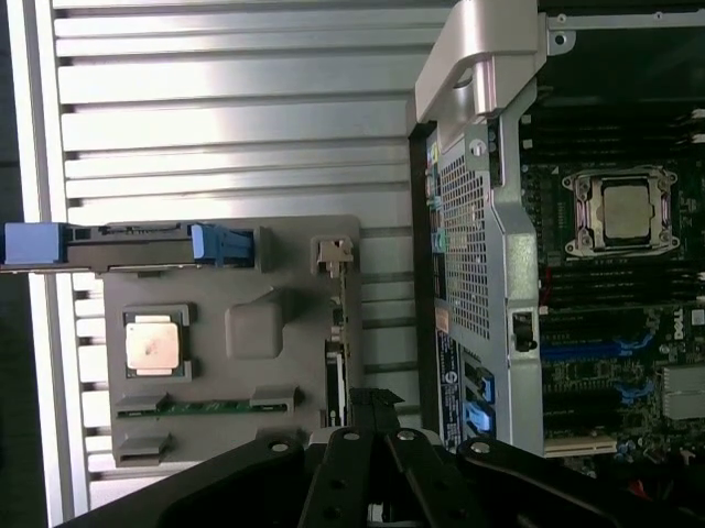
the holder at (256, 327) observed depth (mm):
232
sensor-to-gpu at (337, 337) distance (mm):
309
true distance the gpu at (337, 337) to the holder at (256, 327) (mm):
89
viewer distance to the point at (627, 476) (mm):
358
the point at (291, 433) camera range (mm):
374
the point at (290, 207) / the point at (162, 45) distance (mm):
178
